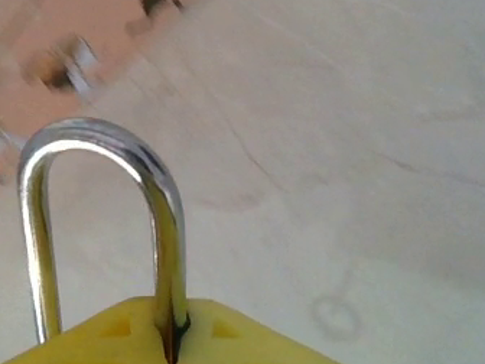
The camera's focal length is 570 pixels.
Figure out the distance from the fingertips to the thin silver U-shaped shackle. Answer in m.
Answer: Roughly 0.037 metres.
